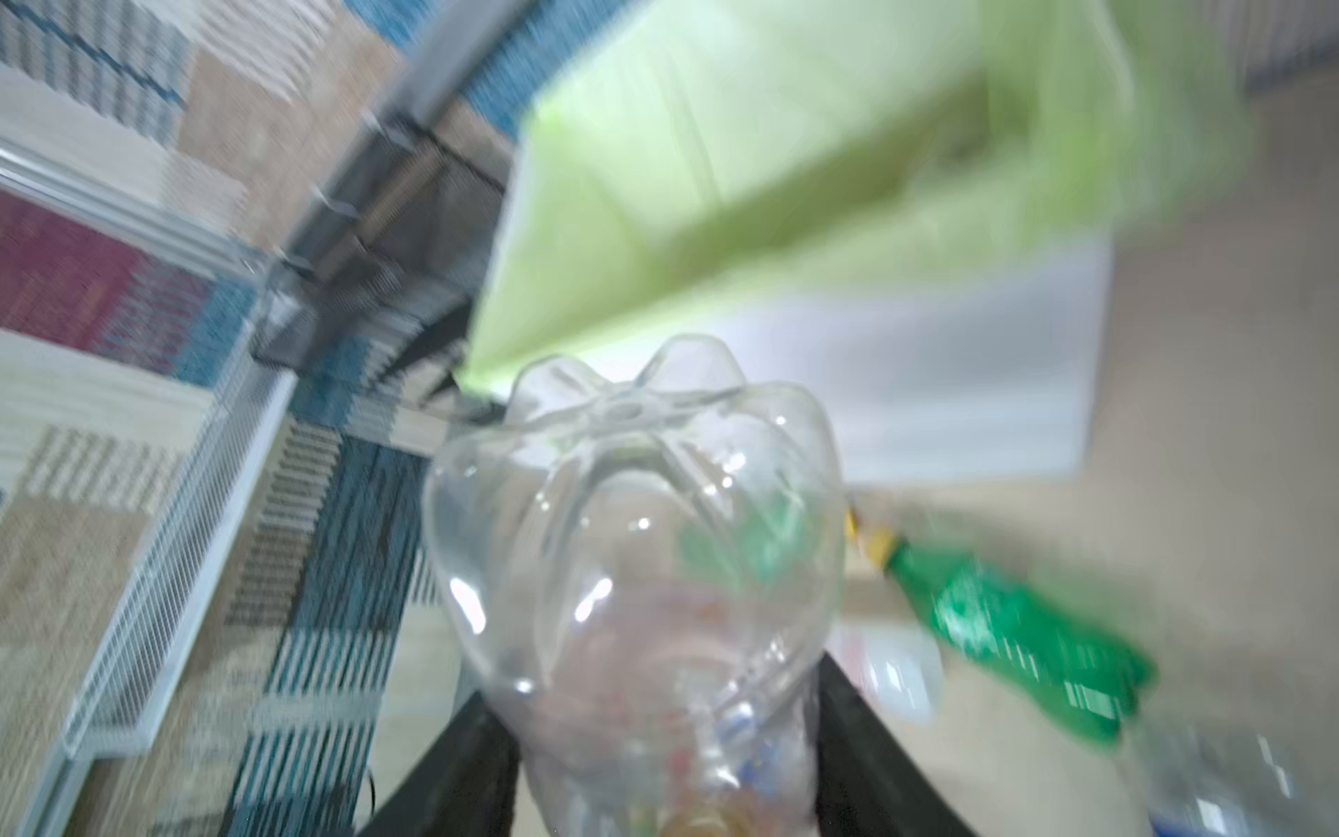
need width of the green bottle
Reply in plain English.
Answer: Something like 54 mm.
Let me know the depth of the green bottle. Reply in plain English.
Answer: 265 mm or so.
